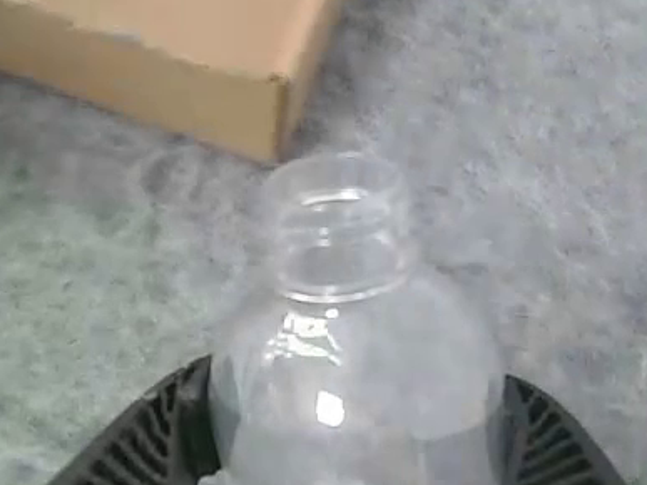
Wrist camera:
Q1. Depth estimate for the spot at pixel (0, 318), please.
A1. roughly 22 cm

Q2. Which object lies further away from the lens, the spot at pixel (208, 462) or the spot at pixel (214, 221)?
A2. the spot at pixel (214, 221)

Q3. How far away from the viewer does the spot at pixel (159, 290) sit?
A3. roughly 22 cm

Q4. Estimate the true distance between the spot at pixel (499, 66) and the spot at pixel (629, 245).
A4. roughly 7 cm

Q5. What distance is the spot at pixel (7, 450) from the camera at?
A5. roughly 21 cm

Q6. At what distance from the camera does the spot at pixel (629, 245) appear?
A6. roughly 24 cm

Q7. Along the viewing direction, how far away is the spot at pixel (499, 66)?
A7. roughly 26 cm

